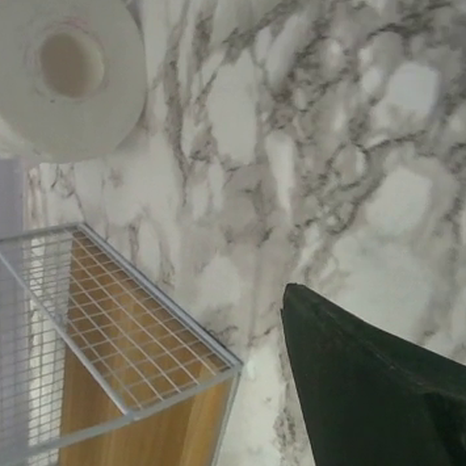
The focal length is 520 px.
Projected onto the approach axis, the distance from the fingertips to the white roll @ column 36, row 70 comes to 18 centimetres.
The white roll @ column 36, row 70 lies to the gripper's left.
